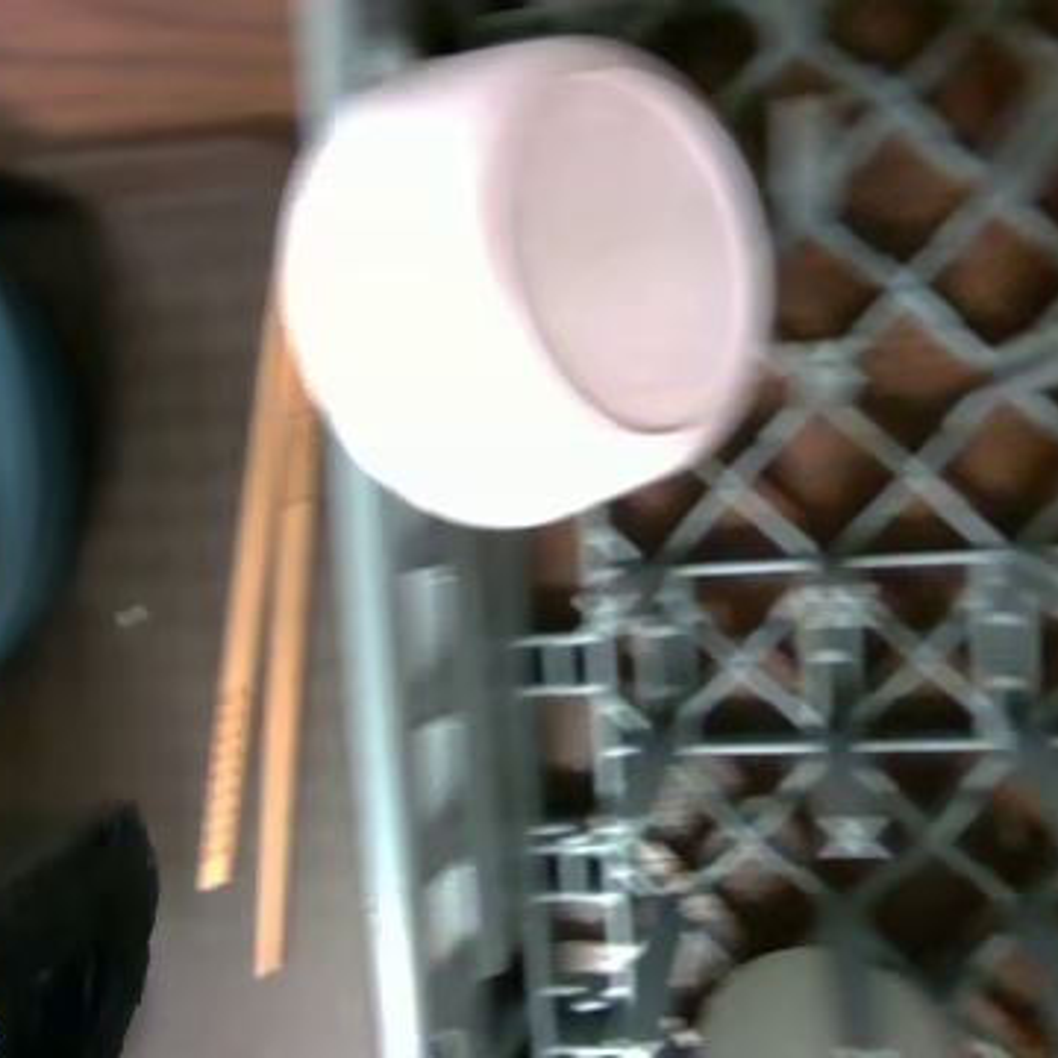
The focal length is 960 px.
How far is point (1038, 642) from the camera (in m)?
0.28
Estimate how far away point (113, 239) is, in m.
0.34
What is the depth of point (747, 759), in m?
0.30
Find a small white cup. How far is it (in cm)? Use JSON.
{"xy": [530, 274], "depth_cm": 19.4}
